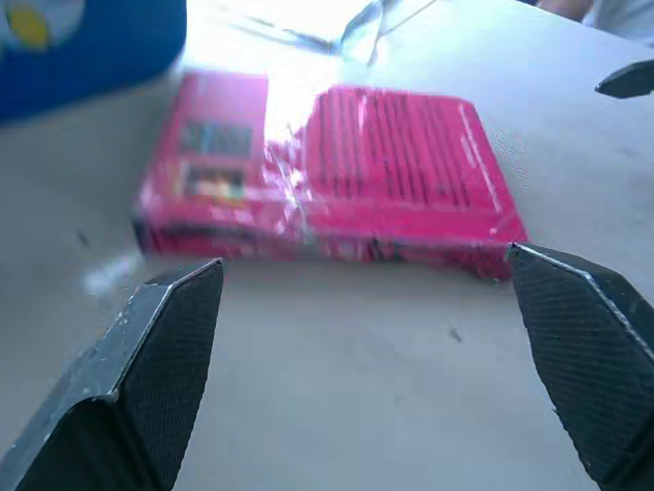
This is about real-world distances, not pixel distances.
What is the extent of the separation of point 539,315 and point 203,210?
15.6 cm

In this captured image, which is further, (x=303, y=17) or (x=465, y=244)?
(x=303, y=17)

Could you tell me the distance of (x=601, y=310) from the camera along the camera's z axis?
0.067 meters

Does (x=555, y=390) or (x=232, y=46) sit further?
(x=232, y=46)

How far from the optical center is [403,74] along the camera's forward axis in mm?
382

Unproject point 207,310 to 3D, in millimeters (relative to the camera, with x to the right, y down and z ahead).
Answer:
(-26, 14, 90)

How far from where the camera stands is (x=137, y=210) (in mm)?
193

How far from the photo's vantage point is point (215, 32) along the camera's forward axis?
0.381 meters

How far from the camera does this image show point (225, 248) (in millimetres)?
204

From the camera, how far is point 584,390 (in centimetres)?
7.2

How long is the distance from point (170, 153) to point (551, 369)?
20.4cm

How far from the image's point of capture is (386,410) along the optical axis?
0.553 ft

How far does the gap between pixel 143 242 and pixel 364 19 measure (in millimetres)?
375

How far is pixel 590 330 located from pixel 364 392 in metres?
0.118

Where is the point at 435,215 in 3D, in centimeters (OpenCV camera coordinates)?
(5.8, -1.6, 22.1)

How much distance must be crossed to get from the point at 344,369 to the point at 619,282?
0.417 ft

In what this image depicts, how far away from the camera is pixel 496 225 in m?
0.224

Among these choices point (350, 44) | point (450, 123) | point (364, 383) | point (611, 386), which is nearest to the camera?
point (611, 386)

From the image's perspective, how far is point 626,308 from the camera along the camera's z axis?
64mm

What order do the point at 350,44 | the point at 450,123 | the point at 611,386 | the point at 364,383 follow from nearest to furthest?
the point at 611,386
the point at 364,383
the point at 450,123
the point at 350,44

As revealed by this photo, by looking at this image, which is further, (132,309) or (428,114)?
(428,114)

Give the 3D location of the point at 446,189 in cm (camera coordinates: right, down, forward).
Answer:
(6.9, -3.2, 23.5)
